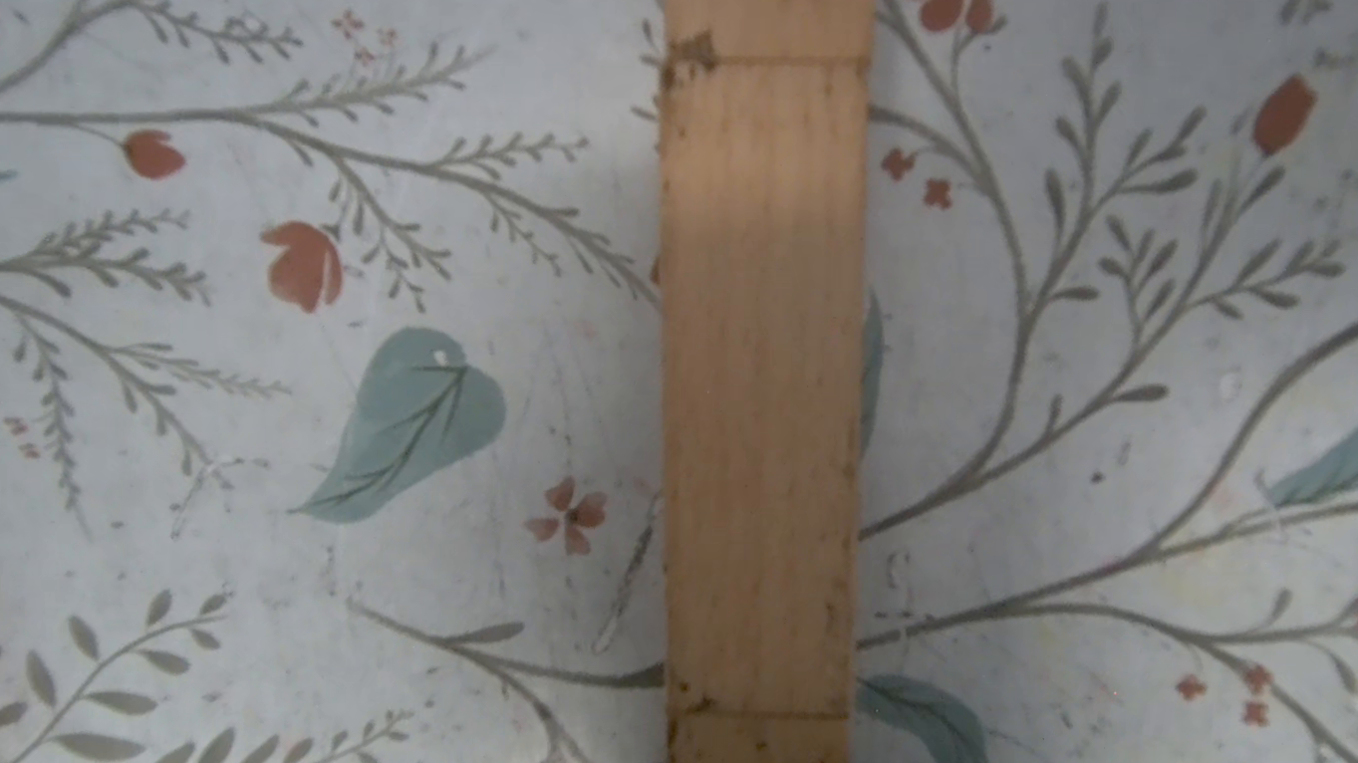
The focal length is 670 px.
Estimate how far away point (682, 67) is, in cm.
7.9
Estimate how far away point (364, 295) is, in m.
0.096
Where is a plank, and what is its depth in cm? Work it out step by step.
Location: (762, 380)
Edges: (664, 438), (859, 441)
Apparent size = sqrt((859 - 664)**2 + (441 - 438)**2) = 195 px
True size ~ 2.4 cm
Depth = focal length * true size / apparent size = 670 * 2.4 / 195 = 8.2 cm
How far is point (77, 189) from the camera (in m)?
0.095
